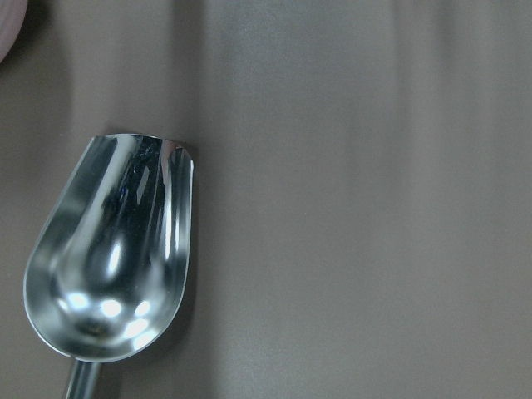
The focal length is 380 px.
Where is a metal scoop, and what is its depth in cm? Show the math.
Pixel: (105, 270)
Edge pixels: (32, 254), (184, 280)
Apparent span = sqrt((184 - 32)**2 + (280 - 254)**2) = 154 px
Actual span ~ 9.5 cm
Depth = focal length * actual span / apparent span = 380 * 9.5 / 154 = 23.4 cm
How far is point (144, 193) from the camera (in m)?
0.255
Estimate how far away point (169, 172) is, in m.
0.260
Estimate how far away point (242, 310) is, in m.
0.278
